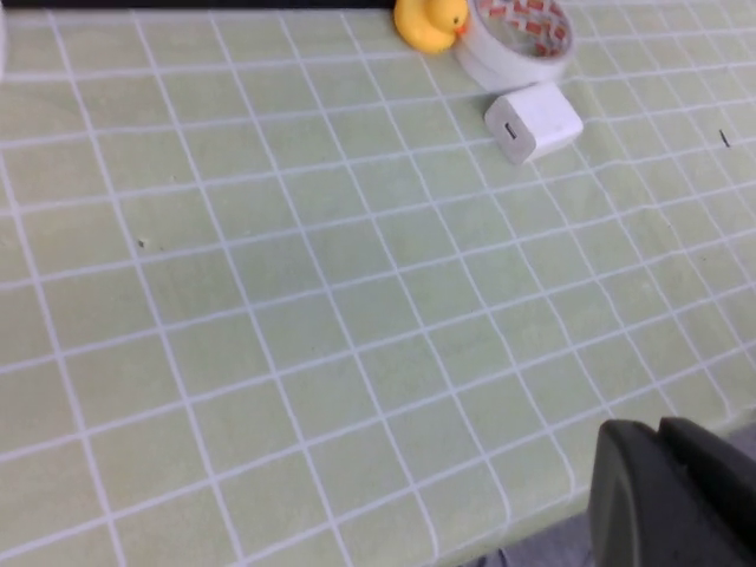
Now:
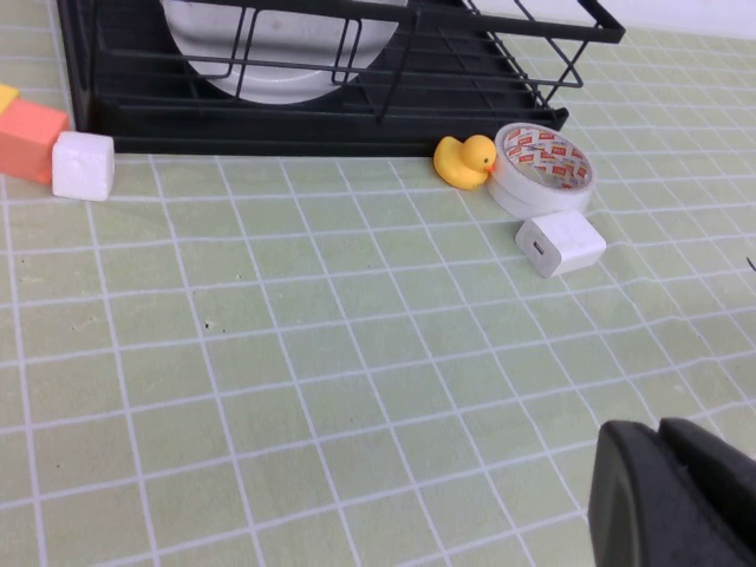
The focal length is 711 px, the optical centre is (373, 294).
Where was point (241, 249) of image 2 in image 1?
[174, 142]
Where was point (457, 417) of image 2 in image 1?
[424, 336]
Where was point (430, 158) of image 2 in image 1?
[390, 11]
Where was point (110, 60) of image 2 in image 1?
out of view
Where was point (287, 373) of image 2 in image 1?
[239, 298]
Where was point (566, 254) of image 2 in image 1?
[541, 140]
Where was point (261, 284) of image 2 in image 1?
[201, 186]
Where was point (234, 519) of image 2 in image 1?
[192, 471]
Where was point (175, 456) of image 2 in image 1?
[118, 406]
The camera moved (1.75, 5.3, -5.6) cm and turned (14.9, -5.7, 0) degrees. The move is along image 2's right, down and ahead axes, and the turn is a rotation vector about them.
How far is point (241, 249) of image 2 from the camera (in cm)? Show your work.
Match in image 1: (174, 142)
Lens distortion: small
Corrected for the turn = (174, 142) rotated by (-14.9, 5.7, 0) degrees = (252, 331)
Shift in y = 331 - 249 = 82 px
Pixels from centre = 331 - 294 = 37 px
Depth = (focal length * move down - pixels from centre * move ahead) / shift = (711 * 5.3 - 37 * (-5.6)) / 82 = (3768.3 - (-207.2)) / 82 = 3975.5 / 82 = 48.5 cm
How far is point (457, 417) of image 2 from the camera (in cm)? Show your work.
Match in image 1: (424, 336)
Lens distortion: small
Corrected for the turn = (424, 336) rotated by (-14.9, 5.7, 0) degrees = (501, 531)
Shift in y = 531 - 417 = 114 px
Pixels from centre = 531 - 294 = 237 px
Depth = (focal length * move down - pixels from centre * move ahead) / shift = (711 * 5.3 - 237 * (-5.6)) / 114 = (3768.3 - (-1327.2)) / 114 = 5095.5 / 114 = 44.7 cm
